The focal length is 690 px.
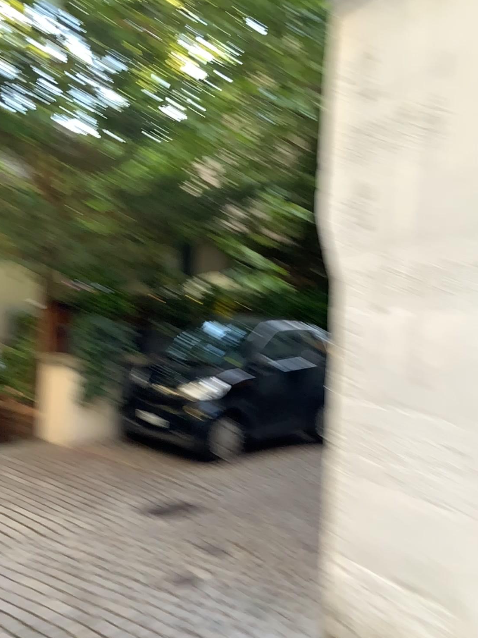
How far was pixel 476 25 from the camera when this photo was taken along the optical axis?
86.2 inches

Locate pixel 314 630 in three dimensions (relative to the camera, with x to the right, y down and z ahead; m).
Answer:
(0.34, 1.39, 3.11)

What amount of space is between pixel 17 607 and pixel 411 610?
201cm

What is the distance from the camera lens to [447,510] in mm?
2220

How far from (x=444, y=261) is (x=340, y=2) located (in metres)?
1.25

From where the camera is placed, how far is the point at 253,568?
402 cm

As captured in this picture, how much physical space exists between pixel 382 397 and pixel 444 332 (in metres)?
0.37

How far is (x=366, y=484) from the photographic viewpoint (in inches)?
101

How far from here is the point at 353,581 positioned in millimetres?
2619

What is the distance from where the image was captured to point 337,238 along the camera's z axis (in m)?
2.74

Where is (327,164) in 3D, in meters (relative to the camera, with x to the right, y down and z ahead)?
(0.37, -0.64, 2.85)

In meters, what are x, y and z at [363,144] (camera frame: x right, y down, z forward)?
(0.48, -0.67, 2.66)

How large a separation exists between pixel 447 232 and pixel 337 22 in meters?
1.12

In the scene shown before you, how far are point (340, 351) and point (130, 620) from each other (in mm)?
1669

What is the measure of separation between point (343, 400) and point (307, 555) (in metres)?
2.00

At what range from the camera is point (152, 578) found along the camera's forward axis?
12.6 ft

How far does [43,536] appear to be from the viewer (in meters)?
4.51

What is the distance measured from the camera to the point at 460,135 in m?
2.24
